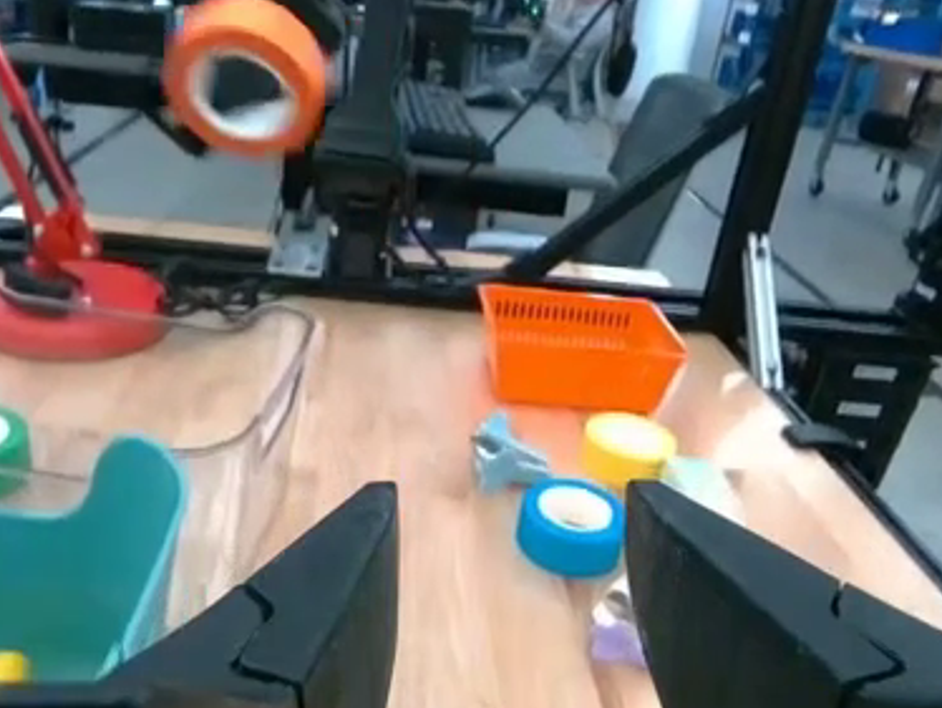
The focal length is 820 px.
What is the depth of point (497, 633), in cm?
40.7
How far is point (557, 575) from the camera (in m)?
0.452
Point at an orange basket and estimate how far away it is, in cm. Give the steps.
Position in the image: (585, 348)
Opposite edges: (489, 342), (683, 360)
Span in the image = √((683 − 489)² + (360 − 342)²) = 195 px
Real span ≈ 14.6 cm
Depth = focal length × real span ÷ span in the image = 820 × 14.6 ÷ 195 = 61.4 cm
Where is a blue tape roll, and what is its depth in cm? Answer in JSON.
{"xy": [573, 517], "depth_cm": 46.3}
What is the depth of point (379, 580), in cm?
8.4
